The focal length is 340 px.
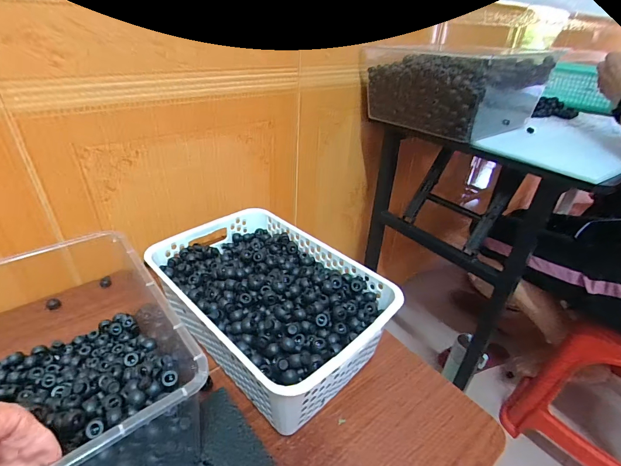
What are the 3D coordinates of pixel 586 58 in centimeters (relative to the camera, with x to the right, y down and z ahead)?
(94.6, -59.8, 116.2)

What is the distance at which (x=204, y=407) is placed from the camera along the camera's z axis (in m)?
0.389

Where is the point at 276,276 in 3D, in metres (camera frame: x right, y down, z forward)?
(-0.044, 0.057, 0.444)

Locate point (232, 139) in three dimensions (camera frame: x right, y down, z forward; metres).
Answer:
(-0.142, -0.172, 0.620)

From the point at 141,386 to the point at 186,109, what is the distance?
417 mm

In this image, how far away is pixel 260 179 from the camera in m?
0.697

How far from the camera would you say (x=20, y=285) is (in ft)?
1.651

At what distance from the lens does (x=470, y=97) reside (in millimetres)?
554

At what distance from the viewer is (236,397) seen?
412 millimetres

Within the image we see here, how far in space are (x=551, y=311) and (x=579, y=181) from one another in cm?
38.6

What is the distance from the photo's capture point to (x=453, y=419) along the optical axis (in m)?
0.408

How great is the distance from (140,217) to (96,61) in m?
0.239

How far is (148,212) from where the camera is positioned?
1.915ft

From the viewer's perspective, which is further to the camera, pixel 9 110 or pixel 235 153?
pixel 235 153

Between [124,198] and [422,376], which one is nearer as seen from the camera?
[422,376]

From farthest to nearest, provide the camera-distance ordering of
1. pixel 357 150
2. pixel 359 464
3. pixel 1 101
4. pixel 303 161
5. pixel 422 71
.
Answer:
pixel 357 150 → pixel 303 161 → pixel 422 71 → pixel 1 101 → pixel 359 464

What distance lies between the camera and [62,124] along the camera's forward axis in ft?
1.505

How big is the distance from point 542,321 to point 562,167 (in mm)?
417

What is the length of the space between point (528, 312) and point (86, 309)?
36.66 inches

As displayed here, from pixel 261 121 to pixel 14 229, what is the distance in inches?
16.34

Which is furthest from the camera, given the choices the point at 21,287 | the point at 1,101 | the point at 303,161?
the point at 303,161

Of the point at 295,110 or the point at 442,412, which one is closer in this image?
the point at 442,412

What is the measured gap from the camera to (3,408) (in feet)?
0.685
